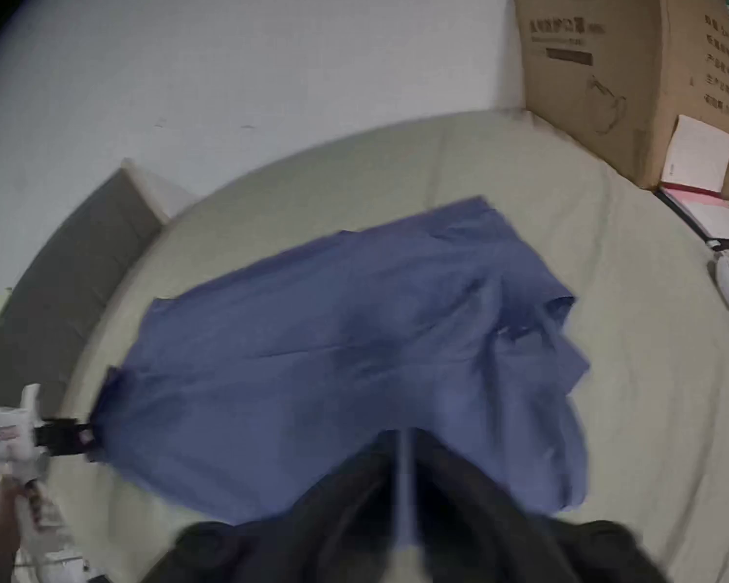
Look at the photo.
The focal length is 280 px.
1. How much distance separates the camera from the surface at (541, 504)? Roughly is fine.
about 116 mm
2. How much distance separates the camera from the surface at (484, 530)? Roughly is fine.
about 43 mm
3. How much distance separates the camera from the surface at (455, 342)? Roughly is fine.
about 214 mm
